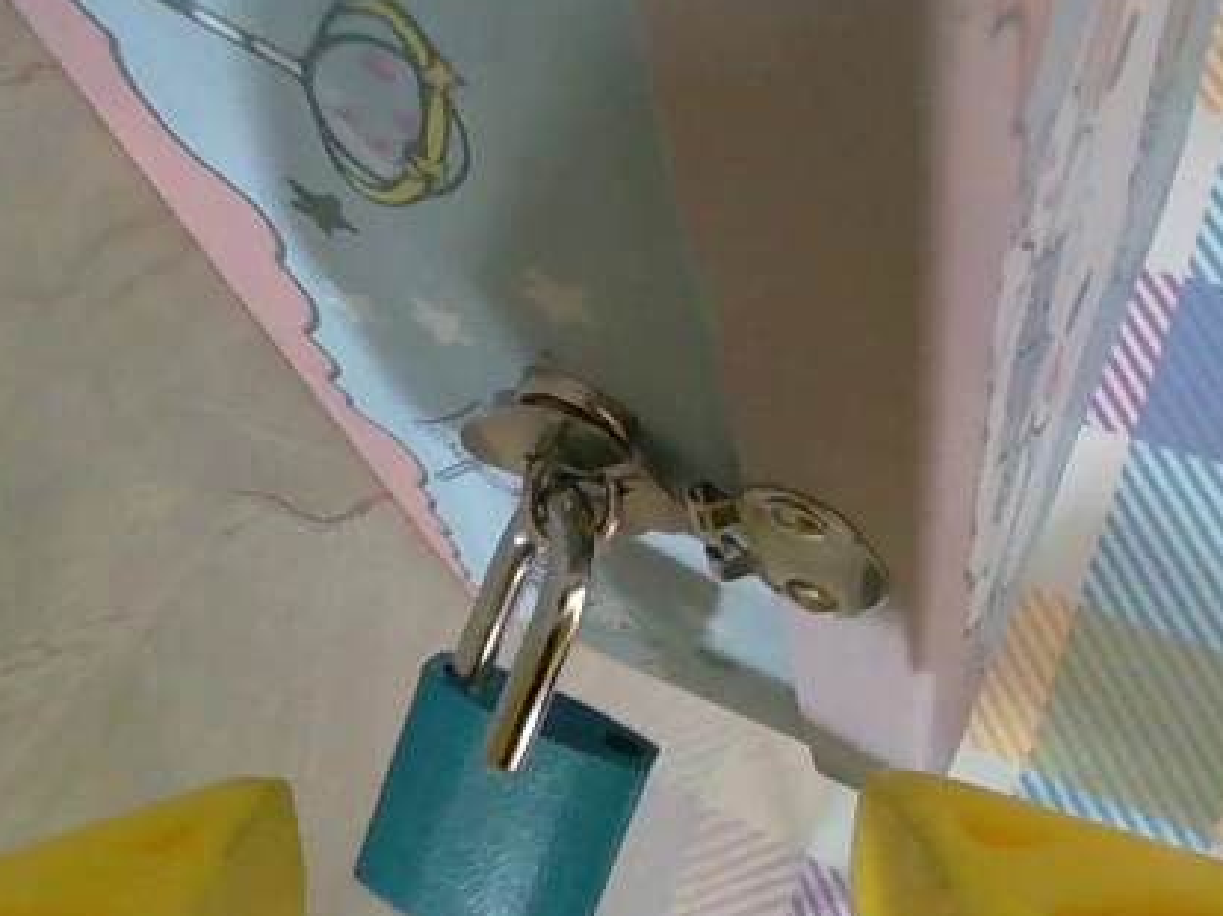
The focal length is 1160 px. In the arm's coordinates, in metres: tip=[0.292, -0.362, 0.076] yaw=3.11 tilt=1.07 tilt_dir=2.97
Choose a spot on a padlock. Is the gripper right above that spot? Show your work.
Padlock: pixel (509, 837)
Going straight down, the gripper lands at: (85, 605)
Offset right in the picture ≈ 0.005 m
Offset up in the picture ≈ -0.015 m
Picture right, in the arm's axes = (cos(yaw), sin(yaw)) = (cos(3.11), sin(3.11)) = (-1.000, 0.032)
Picture up, in the arm's axes = (-sin(yaw), cos(yaw)) = (-0.032, -1.000)
Move = offset right × picture right + offset up × picture up = 0.005 × (-1.000, 0.032) + (-0.015) × (-0.032, -1.000) = (-0.005, 0.015) m
Goal = tip + move = (0.292, -0.362) + (-0.005, 0.015) = (0.287, -0.347) m
Distance to move = √((-0.005)² + 0.015²) = 0.016 m
Lined up (within 0.02 m)? 0.016 < 0.02, so yes
